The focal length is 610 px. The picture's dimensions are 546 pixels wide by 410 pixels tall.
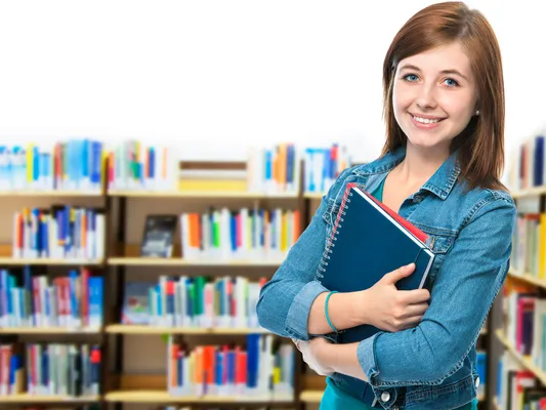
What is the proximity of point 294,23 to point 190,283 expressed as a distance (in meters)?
1.77

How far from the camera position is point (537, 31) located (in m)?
3.74

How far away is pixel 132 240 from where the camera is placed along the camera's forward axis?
13.1 feet

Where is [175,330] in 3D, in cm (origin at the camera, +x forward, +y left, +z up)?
(353, 56, -72)

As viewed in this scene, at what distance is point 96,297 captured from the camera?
3.53 meters

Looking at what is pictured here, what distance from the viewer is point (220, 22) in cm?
394

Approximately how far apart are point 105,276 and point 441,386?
2.92 m

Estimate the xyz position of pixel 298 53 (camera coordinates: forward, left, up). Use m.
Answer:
(3.94, -0.16, 0.97)

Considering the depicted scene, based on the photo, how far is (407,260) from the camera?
88 centimetres

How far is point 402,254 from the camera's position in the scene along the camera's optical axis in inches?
34.7

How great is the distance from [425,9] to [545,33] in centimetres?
317

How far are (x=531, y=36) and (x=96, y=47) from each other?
272 cm

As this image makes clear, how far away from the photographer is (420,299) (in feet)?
2.88

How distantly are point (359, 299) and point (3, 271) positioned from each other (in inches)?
123

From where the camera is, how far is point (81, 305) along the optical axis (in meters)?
3.55

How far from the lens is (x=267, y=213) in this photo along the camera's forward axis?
355 cm

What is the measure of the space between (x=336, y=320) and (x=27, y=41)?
12.0ft

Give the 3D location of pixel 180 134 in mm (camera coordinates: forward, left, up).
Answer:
(3945, 594, 452)
